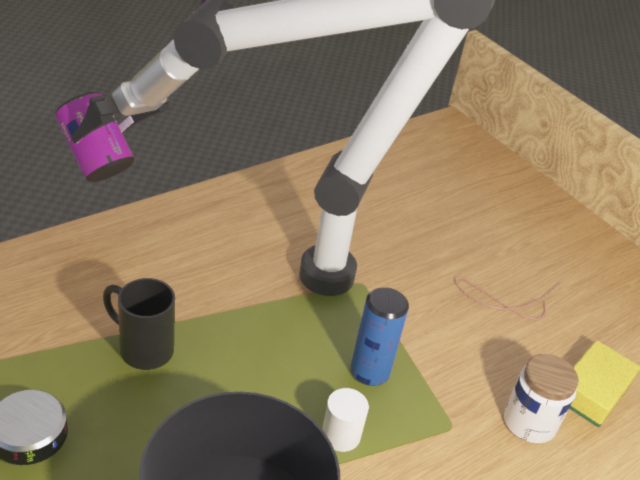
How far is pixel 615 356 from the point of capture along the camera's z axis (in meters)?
1.136

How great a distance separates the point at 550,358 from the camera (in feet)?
3.393

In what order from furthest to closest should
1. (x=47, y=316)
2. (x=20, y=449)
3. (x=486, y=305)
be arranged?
(x=486, y=305) > (x=47, y=316) > (x=20, y=449)

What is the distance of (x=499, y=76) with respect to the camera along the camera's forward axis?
1526mm

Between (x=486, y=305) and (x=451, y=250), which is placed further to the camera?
(x=451, y=250)

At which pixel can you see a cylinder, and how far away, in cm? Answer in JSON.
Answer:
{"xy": [345, 418], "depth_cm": 97.3}

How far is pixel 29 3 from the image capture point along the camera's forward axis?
327.6cm

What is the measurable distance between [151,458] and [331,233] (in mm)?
409

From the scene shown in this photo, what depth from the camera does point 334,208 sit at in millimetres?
1105

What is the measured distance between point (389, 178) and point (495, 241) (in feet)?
0.705

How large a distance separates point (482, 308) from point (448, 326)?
0.229ft

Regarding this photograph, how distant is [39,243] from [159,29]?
220.7 cm

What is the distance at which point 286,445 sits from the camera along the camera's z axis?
0.946 metres

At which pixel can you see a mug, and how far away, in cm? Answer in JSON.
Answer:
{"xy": [144, 333], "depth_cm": 101.9}

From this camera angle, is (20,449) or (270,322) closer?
(20,449)

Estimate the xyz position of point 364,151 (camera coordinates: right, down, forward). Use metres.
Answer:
(0.055, -0.110, 1.048)

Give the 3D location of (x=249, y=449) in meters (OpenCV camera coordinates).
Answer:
(-0.081, 0.241, 0.973)

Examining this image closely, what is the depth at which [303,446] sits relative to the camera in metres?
0.926

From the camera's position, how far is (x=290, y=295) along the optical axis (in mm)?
1200
